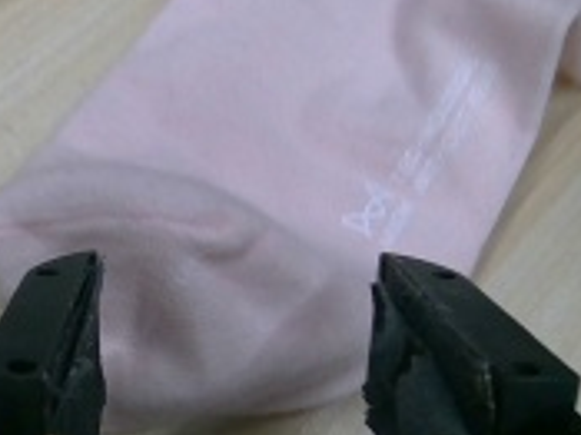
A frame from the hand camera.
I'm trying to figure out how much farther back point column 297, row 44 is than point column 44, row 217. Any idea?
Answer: 52 mm.
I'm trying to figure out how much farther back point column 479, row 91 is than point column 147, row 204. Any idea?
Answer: 58 mm.
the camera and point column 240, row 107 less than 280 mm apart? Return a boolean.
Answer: true
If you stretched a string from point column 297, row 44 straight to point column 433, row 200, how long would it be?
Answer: It's about 42 mm.
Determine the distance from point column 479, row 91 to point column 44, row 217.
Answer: Roughly 95 mm in a straight line.
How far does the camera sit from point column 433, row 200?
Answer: Point column 433, row 200 sits about 144 mm away.
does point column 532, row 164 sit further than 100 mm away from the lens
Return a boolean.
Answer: true
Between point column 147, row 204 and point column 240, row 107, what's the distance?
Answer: They're about 52 mm apart.
